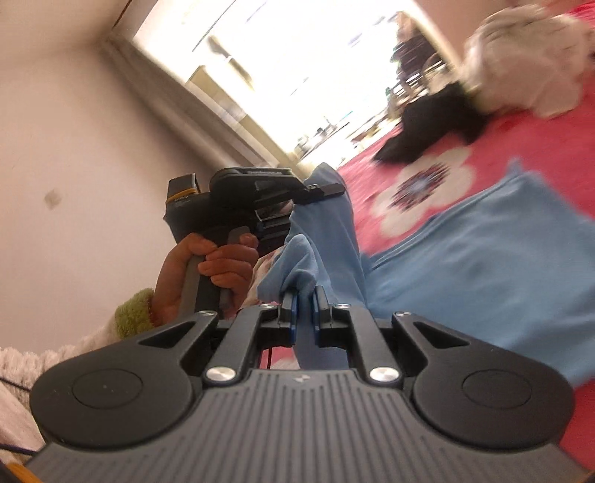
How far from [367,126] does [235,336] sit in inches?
115.60

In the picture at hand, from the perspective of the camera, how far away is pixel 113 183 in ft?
4.441

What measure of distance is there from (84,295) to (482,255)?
4.729ft

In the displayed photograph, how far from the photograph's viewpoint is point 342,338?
0.305 ft

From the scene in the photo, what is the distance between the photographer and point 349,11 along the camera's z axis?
97.11 inches

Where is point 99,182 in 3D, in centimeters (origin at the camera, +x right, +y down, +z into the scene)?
(-119.1, -29.8, 127.9)

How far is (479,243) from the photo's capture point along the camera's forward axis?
0.848ft

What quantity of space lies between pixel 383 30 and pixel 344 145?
159.8 cm

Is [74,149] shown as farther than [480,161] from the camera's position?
Yes

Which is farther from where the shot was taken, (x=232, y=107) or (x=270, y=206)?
(x=232, y=107)

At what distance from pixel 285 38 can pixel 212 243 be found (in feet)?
11.562

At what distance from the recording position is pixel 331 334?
0.306 feet

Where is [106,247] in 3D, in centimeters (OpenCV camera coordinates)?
(-102.7, 7.0, 118.0)

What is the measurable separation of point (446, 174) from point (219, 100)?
2146mm

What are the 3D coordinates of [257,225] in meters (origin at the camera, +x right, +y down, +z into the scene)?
(-0.045, -0.008, 0.265)

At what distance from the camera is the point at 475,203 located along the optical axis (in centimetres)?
30.8

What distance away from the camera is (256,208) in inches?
10.14

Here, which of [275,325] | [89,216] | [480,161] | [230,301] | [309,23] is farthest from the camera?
[309,23]

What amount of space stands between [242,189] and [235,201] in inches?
0.53

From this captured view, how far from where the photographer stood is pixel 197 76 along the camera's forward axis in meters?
2.007

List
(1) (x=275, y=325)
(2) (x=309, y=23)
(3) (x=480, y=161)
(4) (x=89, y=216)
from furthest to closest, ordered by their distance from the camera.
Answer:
(2) (x=309, y=23) > (4) (x=89, y=216) > (3) (x=480, y=161) > (1) (x=275, y=325)

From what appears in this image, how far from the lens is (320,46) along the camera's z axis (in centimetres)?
278.7
